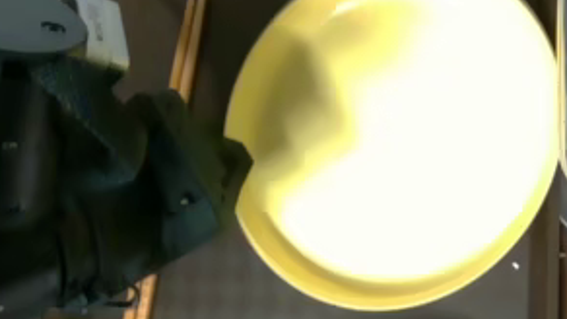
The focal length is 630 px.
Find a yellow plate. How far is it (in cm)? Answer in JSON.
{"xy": [395, 115], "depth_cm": 34.6}
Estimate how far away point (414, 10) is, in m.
0.35
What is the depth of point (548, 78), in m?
0.31
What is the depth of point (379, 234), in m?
0.34
